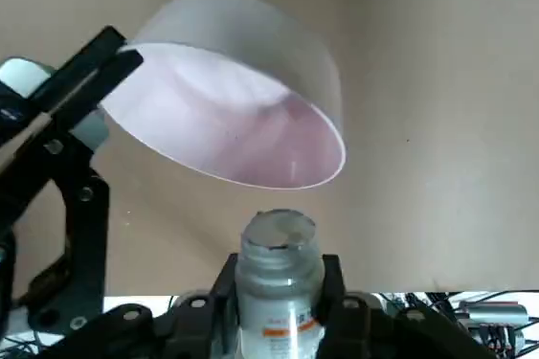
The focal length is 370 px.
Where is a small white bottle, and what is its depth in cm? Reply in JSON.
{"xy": [280, 268], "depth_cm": 12.1}
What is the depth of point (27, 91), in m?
0.149
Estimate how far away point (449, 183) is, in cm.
50.3
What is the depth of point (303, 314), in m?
0.123
